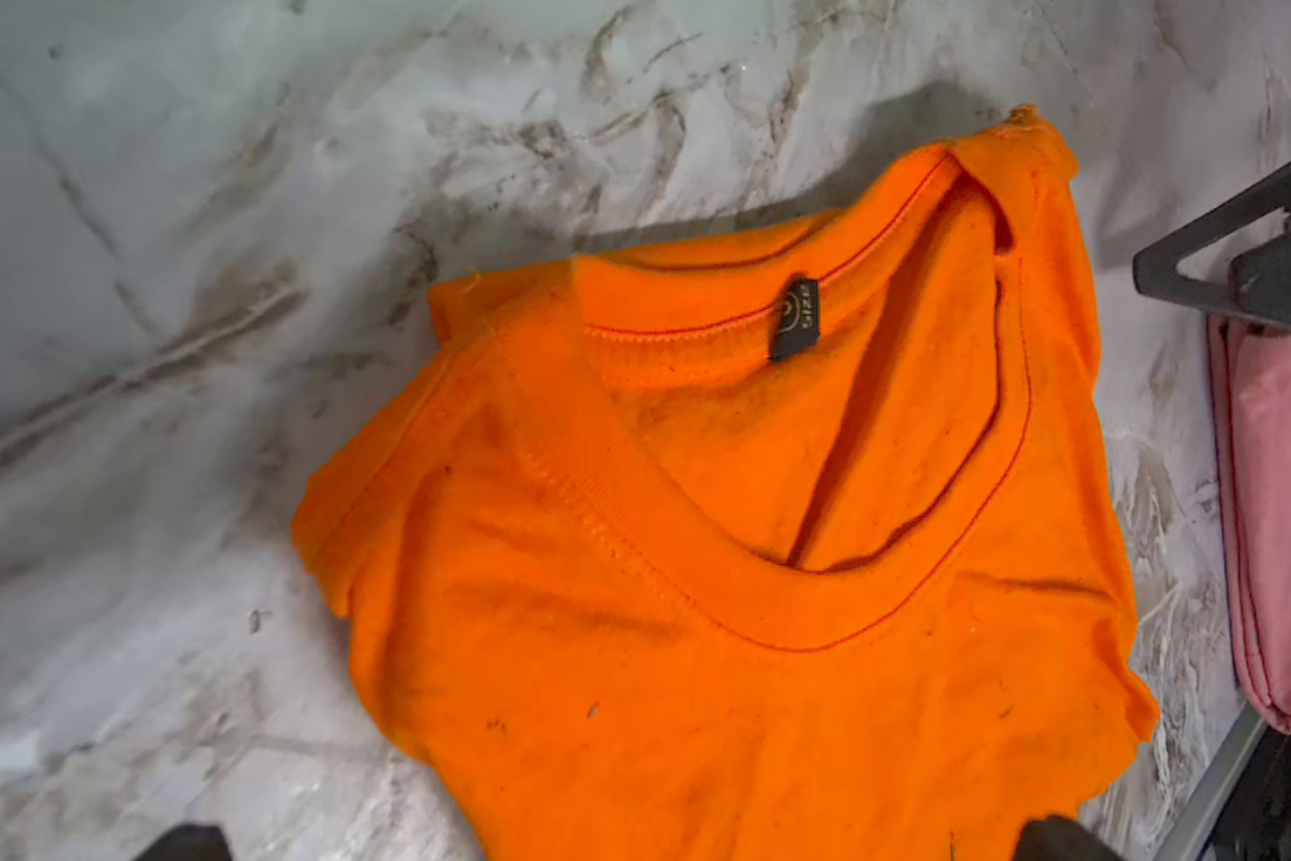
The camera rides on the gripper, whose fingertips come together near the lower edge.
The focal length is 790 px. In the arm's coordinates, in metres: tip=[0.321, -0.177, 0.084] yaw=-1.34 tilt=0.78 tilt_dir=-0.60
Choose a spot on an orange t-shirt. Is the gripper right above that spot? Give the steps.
Orange t-shirt: pixel (741, 605)
Going straight down, the gripper lands at: (447, 718)
Error right in the picture: about 0.072 m
Error up in the picture: about 0.010 m
Picture right, in the arm's axes = (cos(yaw), sin(yaw)) = (cos(-1.34), sin(-1.34)) = (0.229, -0.973)
Picture up, in the arm's axes = (-sin(yaw), cos(yaw)) = (0.973, 0.229)
Move = error right * picture right + error up * picture up = 0.072 * (0.229, -0.973) + 0.010 * (0.973, 0.229) = (0.026, -0.068) m
New position = tip + move = (0.321, -0.177) + (0.026, -0.068) = (0.347, -0.245) m
Distance to move = sqrt(0.026^2 + (-0.068)^2) = 0.073 m
Lined up (within 0.02 m)? 0.073 >= 0.02, so no
